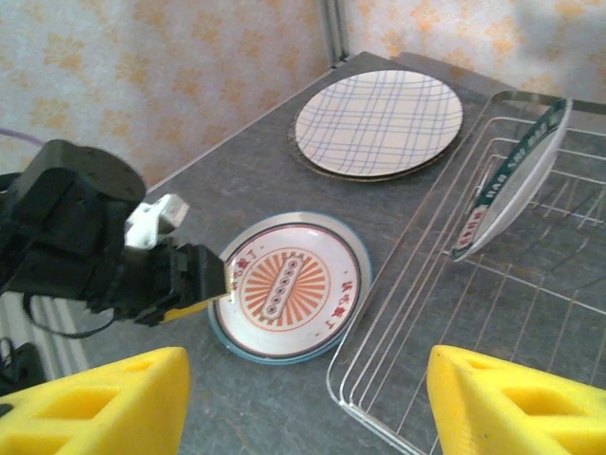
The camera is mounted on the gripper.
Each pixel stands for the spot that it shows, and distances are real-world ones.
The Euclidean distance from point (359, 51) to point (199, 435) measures 74.3 centimeters.
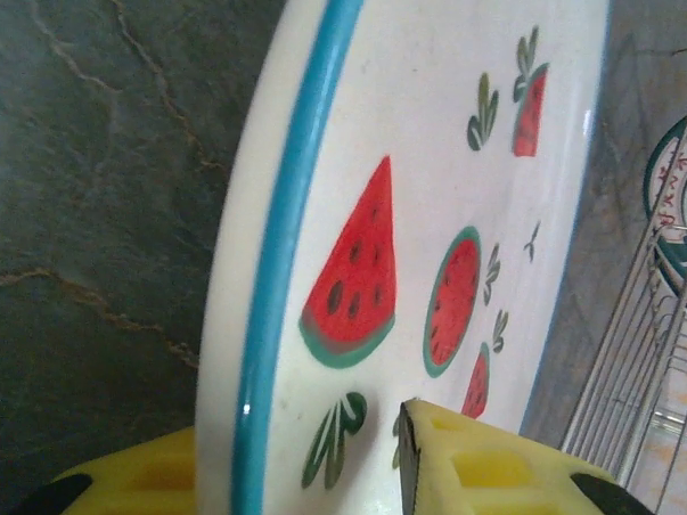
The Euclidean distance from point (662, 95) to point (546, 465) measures 36.8 centimeters.
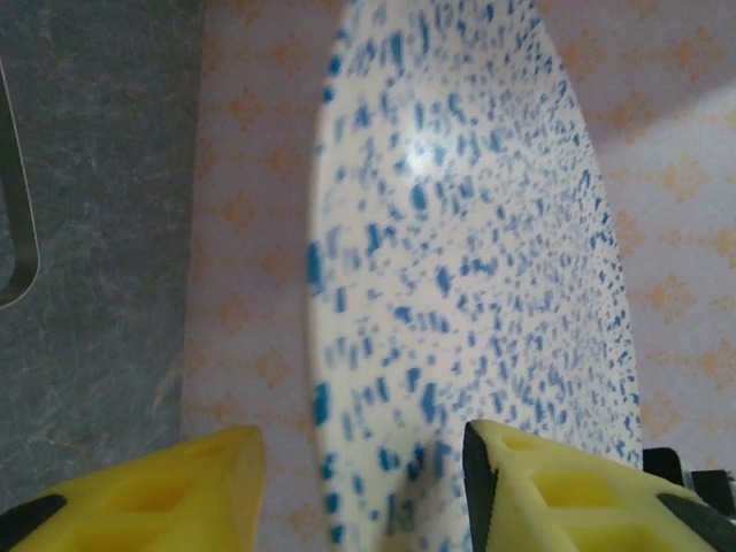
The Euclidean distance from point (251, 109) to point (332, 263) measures 60.5 centimeters.
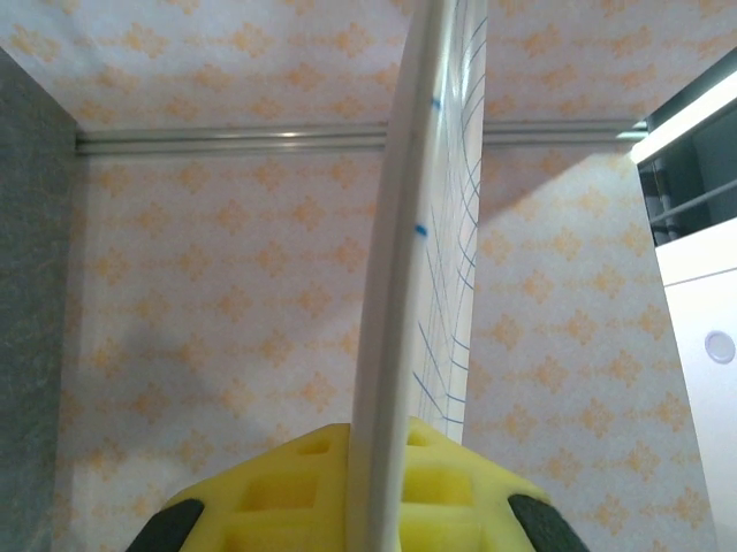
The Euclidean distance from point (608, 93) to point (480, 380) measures 49.3 centimeters.
